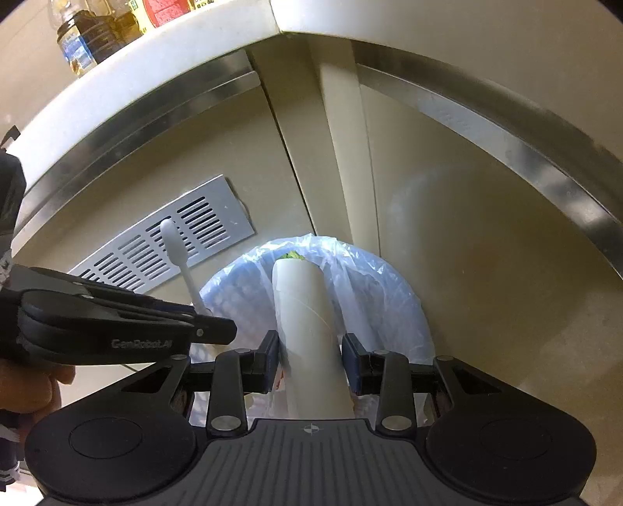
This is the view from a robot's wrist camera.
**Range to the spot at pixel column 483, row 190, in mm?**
100 mm.

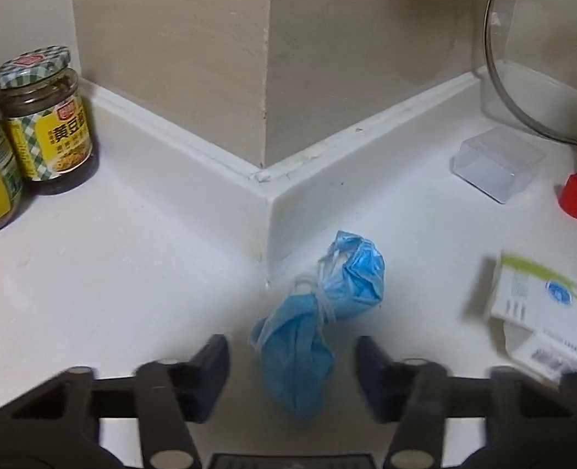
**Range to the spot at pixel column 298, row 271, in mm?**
227 mm.

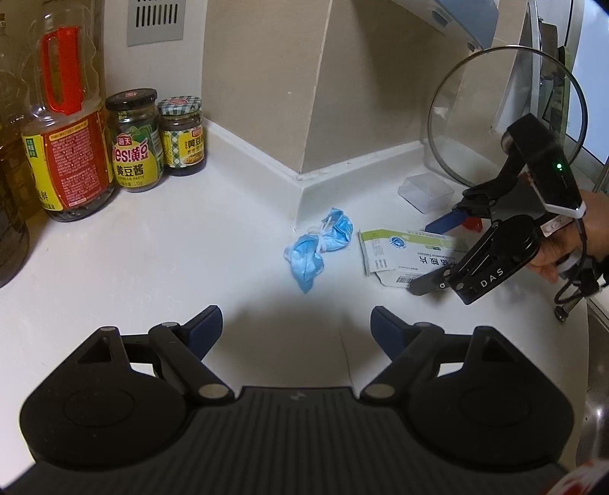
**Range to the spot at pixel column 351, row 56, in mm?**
227 mm.

